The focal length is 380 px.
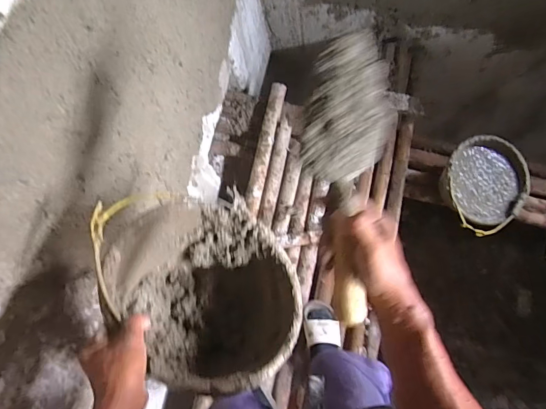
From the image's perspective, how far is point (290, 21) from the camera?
143.5 cm

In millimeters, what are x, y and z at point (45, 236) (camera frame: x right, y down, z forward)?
(-327, 46, 599)

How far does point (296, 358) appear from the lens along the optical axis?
3.967 ft

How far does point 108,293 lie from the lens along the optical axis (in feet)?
1.616

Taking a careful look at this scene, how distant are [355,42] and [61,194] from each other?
19.00 inches

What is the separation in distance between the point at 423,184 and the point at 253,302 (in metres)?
0.900

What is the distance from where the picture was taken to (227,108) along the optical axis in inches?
54.80

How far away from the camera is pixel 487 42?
128.1 centimetres

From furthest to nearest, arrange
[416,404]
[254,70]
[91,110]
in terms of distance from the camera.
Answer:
1. [254,70]
2. [91,110]
3. [416,404]

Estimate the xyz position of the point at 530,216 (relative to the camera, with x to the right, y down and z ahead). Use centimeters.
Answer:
(90.7, 4.5, 123.2)

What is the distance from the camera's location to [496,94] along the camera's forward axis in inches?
58.44

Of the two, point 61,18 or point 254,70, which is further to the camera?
point 254,70

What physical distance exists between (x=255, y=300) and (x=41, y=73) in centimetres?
44.9

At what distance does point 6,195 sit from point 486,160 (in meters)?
1.202

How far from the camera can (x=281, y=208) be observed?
1289 millimetres

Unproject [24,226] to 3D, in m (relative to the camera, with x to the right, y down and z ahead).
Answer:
(-0.331, 0.028, 0.556)

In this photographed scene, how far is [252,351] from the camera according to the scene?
1.972 feet

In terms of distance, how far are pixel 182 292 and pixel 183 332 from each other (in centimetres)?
7.0

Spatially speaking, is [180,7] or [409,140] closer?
[180,7]

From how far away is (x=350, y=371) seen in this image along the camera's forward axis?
0.727m

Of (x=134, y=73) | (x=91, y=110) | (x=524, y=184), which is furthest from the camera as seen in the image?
(x=524, y=184)

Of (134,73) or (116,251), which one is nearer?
(116,251)

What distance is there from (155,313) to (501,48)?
4.647ft
